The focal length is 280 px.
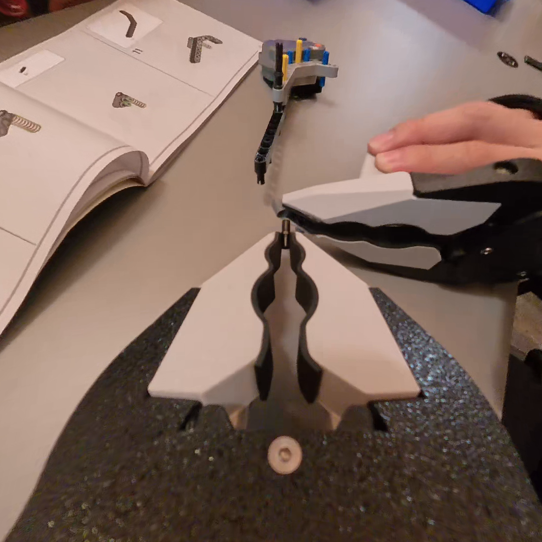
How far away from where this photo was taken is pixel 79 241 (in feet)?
0.523

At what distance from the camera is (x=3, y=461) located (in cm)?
11.9

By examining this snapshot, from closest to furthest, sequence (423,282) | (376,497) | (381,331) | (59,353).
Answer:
(376,497) < (381,331) < (59,353) < (423,282)

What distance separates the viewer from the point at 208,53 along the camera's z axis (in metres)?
0.240

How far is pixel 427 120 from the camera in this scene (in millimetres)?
139

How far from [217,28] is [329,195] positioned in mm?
237

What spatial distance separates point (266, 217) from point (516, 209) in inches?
5.34

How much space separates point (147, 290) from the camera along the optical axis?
156mm

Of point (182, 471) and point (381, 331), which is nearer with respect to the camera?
point (182, 471)

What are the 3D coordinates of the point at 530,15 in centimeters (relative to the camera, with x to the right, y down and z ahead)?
(49.2, -48.4, 48.1)

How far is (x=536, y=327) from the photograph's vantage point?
1083 mm

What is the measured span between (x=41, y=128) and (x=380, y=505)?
198 millimetres

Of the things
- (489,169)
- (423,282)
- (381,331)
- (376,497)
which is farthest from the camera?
(423,282)

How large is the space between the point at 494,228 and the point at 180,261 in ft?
0.559

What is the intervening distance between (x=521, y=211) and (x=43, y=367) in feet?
0.760

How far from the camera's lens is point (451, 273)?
6.84 inches

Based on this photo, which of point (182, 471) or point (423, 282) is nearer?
point (182, 471)

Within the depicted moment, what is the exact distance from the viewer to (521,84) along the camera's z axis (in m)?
0.349

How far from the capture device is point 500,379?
17.4cm

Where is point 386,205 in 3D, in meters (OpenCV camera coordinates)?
(0.056, -0.032, 0.128)

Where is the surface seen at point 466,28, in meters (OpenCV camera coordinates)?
(0.294, -0.364, 0.388)

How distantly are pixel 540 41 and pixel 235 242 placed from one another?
2.186 feet

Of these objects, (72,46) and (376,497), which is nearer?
(376,497)
